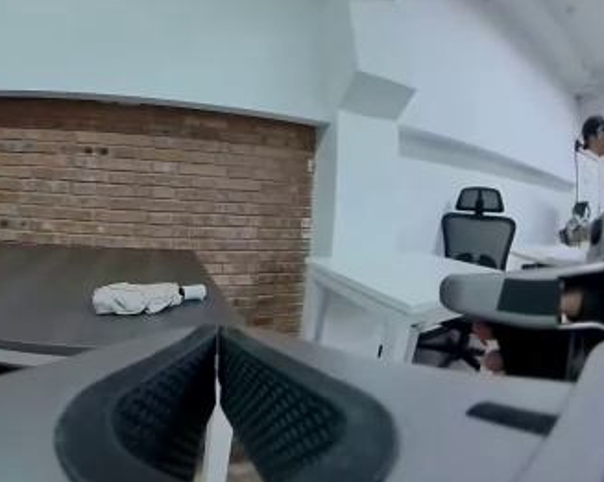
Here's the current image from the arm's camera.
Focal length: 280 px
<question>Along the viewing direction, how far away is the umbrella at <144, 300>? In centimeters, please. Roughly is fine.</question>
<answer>~57 centimeters</answer>
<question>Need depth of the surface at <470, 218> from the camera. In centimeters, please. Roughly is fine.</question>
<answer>~211 centimeters</answer>
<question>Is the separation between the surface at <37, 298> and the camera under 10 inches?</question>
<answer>no</answer>
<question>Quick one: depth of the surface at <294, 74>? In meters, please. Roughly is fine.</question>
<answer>~1.24 meters</answer>
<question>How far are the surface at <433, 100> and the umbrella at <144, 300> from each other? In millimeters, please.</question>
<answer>~2036 millimeters</answer>
